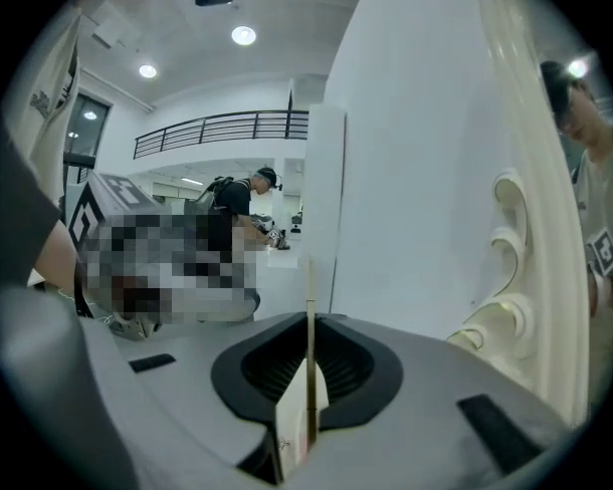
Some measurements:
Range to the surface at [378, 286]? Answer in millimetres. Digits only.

429

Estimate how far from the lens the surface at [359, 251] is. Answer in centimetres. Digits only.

61

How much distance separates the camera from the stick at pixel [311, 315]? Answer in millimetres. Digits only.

105

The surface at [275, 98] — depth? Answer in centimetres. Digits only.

278

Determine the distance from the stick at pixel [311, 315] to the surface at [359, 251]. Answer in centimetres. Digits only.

55

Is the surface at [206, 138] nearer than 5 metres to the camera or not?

Yes

